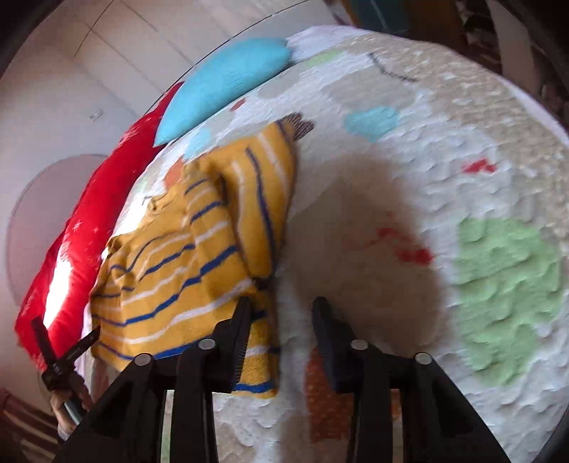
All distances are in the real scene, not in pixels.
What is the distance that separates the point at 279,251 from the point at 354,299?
0.066 meters

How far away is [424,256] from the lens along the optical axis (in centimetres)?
10.2

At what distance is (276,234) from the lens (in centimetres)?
15.7

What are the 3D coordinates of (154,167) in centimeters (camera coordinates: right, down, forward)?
(-39.2, -24.2, 56.8)

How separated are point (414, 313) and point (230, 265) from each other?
108 mm

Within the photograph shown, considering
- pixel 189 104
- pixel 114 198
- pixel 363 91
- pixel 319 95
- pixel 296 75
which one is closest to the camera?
pixel 363 91

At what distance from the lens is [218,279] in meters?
0.130

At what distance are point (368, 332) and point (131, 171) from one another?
82.5 centimetres

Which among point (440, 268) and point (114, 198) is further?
point (114, 198)

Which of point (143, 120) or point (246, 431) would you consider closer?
point (246, 431)

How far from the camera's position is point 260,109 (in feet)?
1.044

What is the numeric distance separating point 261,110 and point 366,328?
1.148 ft

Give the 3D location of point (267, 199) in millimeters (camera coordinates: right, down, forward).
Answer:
(-10, -35, 163)

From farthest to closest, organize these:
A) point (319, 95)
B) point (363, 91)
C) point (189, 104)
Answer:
point (189, 104), point (319, 95), point (363, 91)

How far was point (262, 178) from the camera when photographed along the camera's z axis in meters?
0.171

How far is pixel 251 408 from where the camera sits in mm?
113

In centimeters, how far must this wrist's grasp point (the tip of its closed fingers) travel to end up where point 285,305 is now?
0.9

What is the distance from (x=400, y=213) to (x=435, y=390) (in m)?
0.103

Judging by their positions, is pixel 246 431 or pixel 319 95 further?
pixel 319 95

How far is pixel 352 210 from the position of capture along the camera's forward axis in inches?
5.59

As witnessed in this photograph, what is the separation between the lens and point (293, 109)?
261 mm

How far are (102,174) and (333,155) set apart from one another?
801mm

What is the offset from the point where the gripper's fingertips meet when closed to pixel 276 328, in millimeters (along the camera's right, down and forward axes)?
(-4, 15, 0)

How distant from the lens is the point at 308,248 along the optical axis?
148 millimetres

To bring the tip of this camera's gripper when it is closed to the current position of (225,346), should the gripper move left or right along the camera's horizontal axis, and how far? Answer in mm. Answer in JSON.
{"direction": "left", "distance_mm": 24}

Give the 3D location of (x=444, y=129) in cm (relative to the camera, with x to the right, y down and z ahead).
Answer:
(13.2, -9.3, 12.0)

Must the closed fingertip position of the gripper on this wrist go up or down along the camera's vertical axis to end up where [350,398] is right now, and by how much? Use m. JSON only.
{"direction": "down", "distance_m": 0.042}
